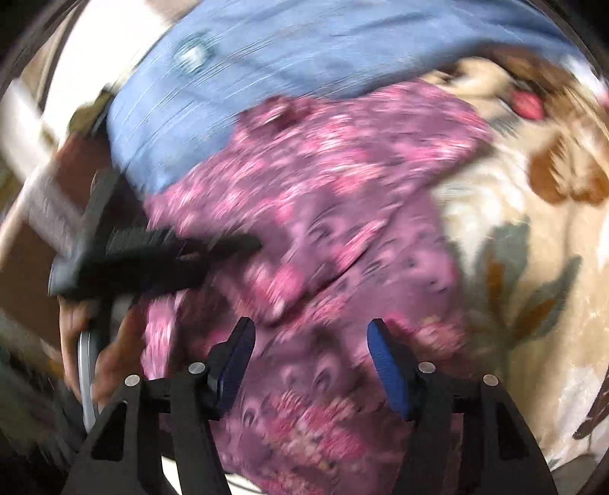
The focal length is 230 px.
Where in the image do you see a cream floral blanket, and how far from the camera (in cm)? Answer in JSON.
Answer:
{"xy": [506, 289], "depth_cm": 10.2}

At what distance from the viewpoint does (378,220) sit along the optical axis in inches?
5.52

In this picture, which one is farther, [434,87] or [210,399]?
[434,87]

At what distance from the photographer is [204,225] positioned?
0.939ft

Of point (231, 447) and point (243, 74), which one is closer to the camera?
point (231, 447)

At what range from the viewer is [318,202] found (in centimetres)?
17.1

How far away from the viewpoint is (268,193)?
0.27 m

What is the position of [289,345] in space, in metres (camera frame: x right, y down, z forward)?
(-0.013, 0.056, 0.146)

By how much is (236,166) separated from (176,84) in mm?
323

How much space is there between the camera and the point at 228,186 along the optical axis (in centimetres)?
33.2

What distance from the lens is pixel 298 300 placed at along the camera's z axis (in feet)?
0.51

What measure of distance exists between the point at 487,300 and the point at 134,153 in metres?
0.82

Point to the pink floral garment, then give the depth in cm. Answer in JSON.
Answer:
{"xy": [343, 213], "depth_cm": 15.7}

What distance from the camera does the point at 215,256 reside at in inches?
6.66

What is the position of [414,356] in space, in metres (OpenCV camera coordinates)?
(0.042, 0.038, 0.081)

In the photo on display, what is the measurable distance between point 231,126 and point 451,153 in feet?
1.40

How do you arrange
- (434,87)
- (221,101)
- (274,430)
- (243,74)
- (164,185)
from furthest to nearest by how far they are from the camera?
1. (164,185)
2. (221,101)
3. (243,74)
4. (434,87)
5. (274,430)

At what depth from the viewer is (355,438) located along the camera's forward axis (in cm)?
9.9

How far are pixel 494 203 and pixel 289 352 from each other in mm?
180
